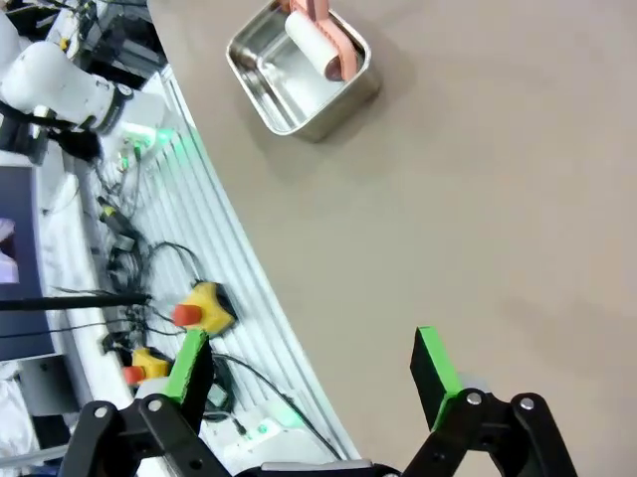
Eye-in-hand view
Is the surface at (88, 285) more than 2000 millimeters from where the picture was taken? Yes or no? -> no
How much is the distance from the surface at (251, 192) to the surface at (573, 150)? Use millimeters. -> 352 millimeters
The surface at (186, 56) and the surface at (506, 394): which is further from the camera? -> the surface at (186, 56)
